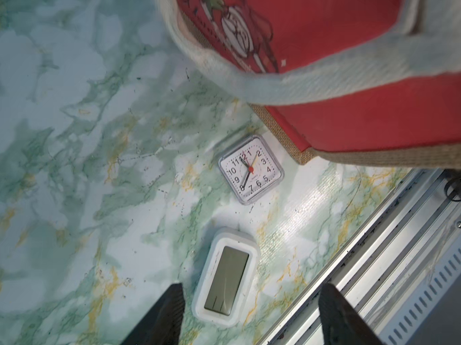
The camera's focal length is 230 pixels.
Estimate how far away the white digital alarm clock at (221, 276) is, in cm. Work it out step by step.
Real span ≈ 5.4 cm
Opposite edges: (202, 270), (251, 286)
Span in the image = √((251 - 202)² + (286 - 270)²) = 52 px
Depth = focal length · real span / span in the image = 230 · 5.4 / 52 = 23.9 cm
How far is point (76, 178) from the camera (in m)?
0.24
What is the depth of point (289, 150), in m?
0.28
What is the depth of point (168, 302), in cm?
7.9
